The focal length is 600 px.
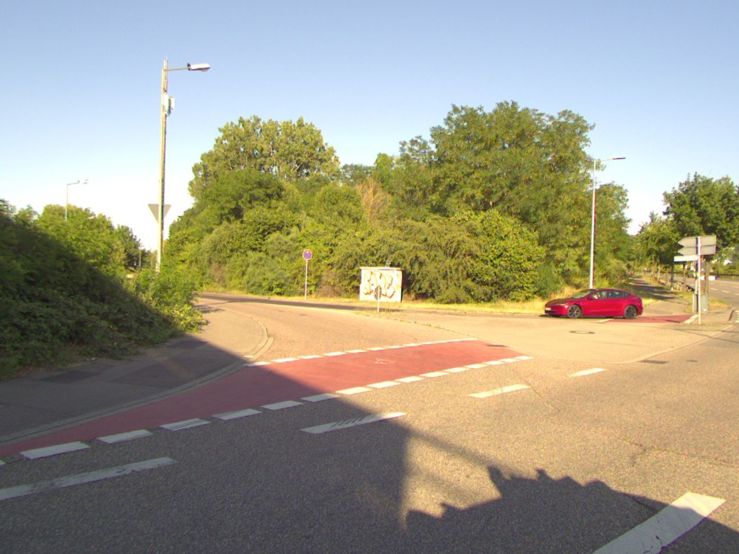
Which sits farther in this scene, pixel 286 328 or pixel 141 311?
pixel 286 328

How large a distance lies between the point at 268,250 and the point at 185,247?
17783 millimetres

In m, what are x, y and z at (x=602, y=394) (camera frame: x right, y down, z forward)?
(3.22, 1.58, 8.57)

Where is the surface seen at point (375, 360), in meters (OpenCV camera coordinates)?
(0.10, 1.50, 11.15)

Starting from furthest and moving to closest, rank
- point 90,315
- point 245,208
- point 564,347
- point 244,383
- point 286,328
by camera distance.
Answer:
point 245,208 > point 286,328 > point 564,347 > point 90,315 > point 244,383

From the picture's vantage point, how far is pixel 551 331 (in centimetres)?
1842

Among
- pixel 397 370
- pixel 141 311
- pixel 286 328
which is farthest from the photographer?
pixel 286 328

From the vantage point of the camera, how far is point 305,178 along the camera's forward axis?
78242 millimetres

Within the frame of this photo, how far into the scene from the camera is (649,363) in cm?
1224

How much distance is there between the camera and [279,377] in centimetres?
925

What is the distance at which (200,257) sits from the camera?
151ft

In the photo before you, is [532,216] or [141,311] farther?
[532,216]

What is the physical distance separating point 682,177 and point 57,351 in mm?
39842

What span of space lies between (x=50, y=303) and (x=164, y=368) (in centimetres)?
298

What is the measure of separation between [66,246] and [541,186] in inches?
1331

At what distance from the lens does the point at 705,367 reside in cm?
1183

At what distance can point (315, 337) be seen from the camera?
575 inches

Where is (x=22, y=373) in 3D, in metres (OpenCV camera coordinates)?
(-5.01, 1.34, 8.33)

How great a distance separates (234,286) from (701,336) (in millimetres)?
31274

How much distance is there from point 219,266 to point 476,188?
20170 millimetres

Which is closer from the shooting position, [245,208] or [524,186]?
[524,186]

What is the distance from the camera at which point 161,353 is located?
10848 millimetres

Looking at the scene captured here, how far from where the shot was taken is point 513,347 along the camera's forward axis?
47.2 ft
